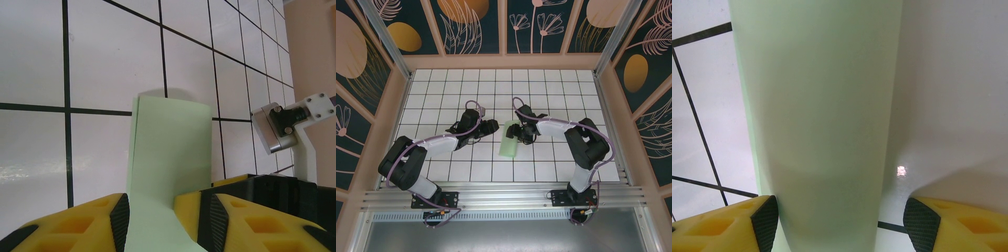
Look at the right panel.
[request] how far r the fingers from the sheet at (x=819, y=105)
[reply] Approximately 46 millimetres.
